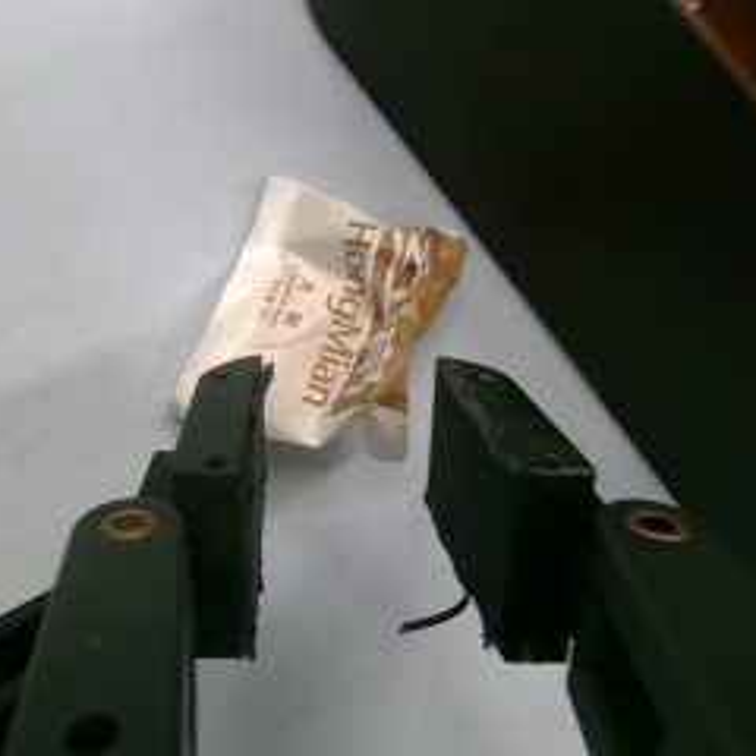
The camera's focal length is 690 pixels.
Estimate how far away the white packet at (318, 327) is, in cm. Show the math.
Real size ≈ 4.6 cm
Edges: (285, 439), (354, 210)
Size in pixels = √((354 - 285)² + (439 - 210)²) = 239 px
Depth = focal length × real size / size in pixels = 690 × 4.6 / 239 = 13.3 cm
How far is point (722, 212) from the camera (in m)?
0.103
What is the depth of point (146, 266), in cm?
13.3
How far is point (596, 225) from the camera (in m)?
0.123
